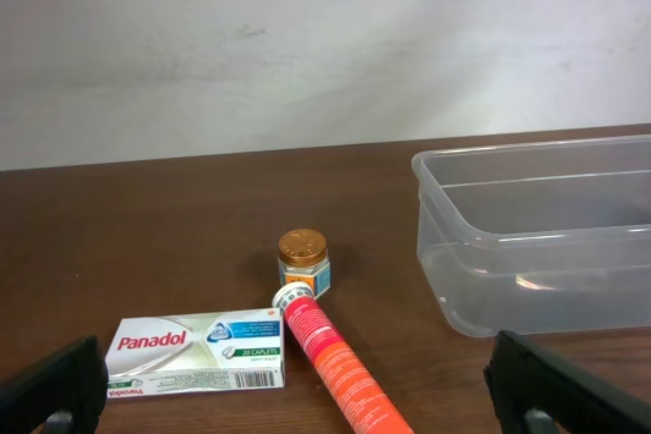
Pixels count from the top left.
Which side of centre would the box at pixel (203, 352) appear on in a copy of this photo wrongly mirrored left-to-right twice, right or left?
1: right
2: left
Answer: 2
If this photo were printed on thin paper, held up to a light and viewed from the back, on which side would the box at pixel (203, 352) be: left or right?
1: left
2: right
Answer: 2
